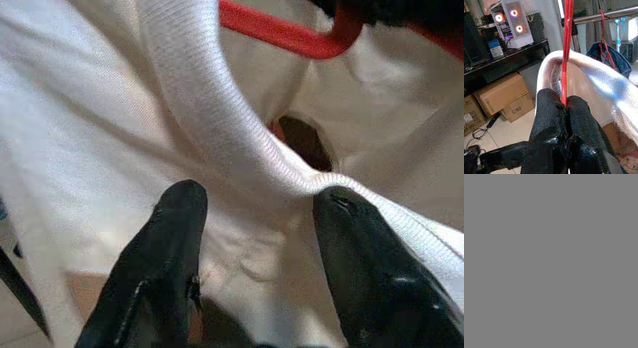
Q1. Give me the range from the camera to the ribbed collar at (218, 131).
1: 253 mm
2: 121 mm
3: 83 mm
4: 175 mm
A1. 3

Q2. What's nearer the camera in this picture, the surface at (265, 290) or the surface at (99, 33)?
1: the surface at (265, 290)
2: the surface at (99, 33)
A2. 2

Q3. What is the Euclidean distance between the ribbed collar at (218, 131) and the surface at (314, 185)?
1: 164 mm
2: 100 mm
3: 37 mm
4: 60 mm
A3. 3

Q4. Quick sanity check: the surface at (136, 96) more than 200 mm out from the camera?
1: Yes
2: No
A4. 2

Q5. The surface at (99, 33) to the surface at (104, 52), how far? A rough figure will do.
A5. 7 mm.

